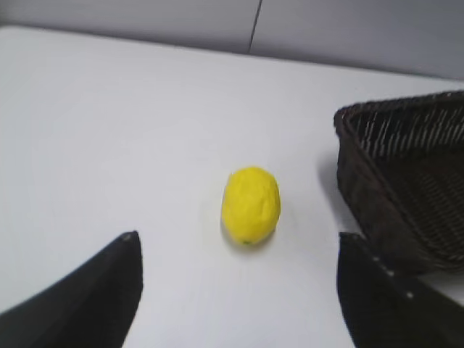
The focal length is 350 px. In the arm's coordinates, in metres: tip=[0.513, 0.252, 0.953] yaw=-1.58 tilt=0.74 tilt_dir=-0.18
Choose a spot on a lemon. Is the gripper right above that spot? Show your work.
Lemon: at (251, 205)
Spot straight below the gripper: (200, 286)
Gap right in the picture: about 0.040 m
Gap up in the picture: about 0.066 m
Picture right, in the arm's axes = (cos(yaw), sin(yaw)) = (cos(-1.58), sin(-1.58)) = (-0.009, -1.000)
Picture up, in the arm's axes = (-sin(yaw), cos(yaw)) = (1.000, -0.009)
Move = gap right * picture right + gap up * picture up = 0.040 * (-0.009, -1.000) + 0.066 * (1.000, -0.009) = (0.066, -0.041) m
Goal = tip + move = (0.513, 0.252) + (0.066, -0.041) = (0.579, 0.211) m
Distance to move = sqrt(0.066^2 + (-0.041)^2) = 0.078 m
Lined up (within 0.02 m)? 0.078 >= 0.02, so no
